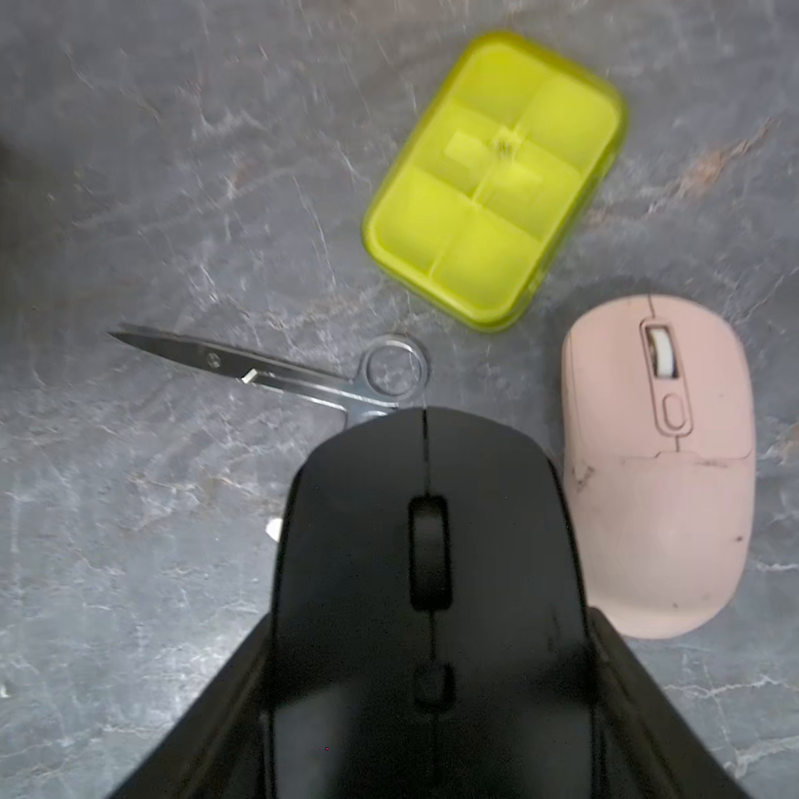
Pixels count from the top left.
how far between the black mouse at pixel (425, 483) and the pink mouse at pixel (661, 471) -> Around 8.9 cm, point to point.
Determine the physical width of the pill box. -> I'd put it at 6.8 cm.
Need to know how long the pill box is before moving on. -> I make the pill box about 9.8 cm.
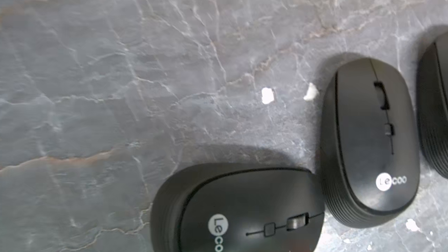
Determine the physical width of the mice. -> I'd put it at 5.8 cm.
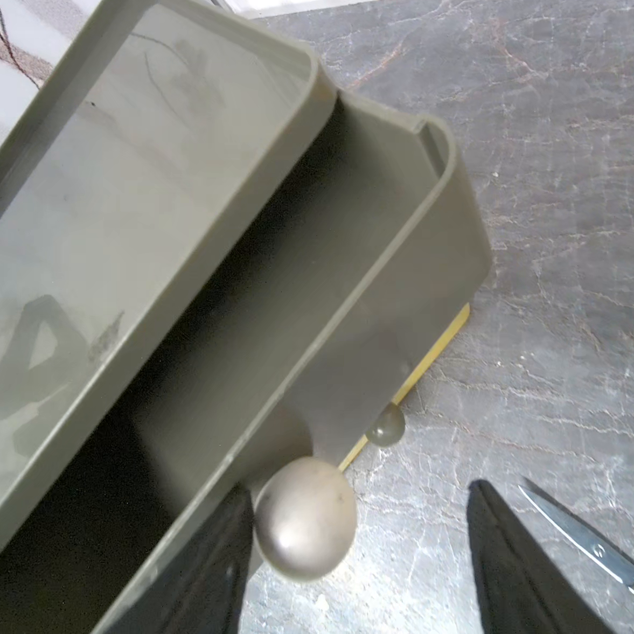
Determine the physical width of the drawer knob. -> I'd put it at 2.5 cm.
